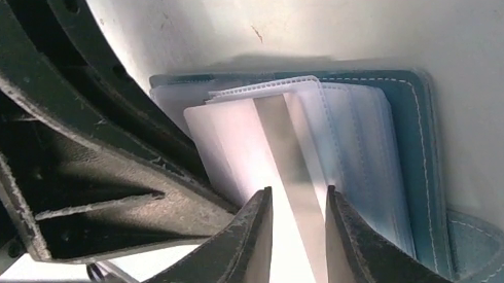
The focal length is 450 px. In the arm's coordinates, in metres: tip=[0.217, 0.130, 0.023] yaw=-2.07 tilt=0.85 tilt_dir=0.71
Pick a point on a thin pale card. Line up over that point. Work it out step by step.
Thin pale card: at (217, 144)
Spot straight below the gripper: (311, 191)
Error right in the picture ≈ -0.042 m
Error up in the picture ≈ 0.002 m
Picture right, in the arm's axes = (cos(yaw), sin(yaw)) = (cos(-2.07), sin(-2.07)) = (-0.479, -0.878)
Picture up, in the arm's axes = (-sin(yaw), cos(yaw)) = (0.878, -0.479)
Move = error right × picture right + error up × picture up = -0.042 × (-0.479, -0.878) + 0.002 × (0.878, -0.479) = (0.022, 0.036) m
New position = tip + move = (0.217, 0.130) + (0.022, 0.036) = (0.239, 0.166) m
Distance to move = √(0.022² + 0.036²) = 0.042 m
Already lined up (within 0.02 m)? 0.042 ≥ 0.02, so no
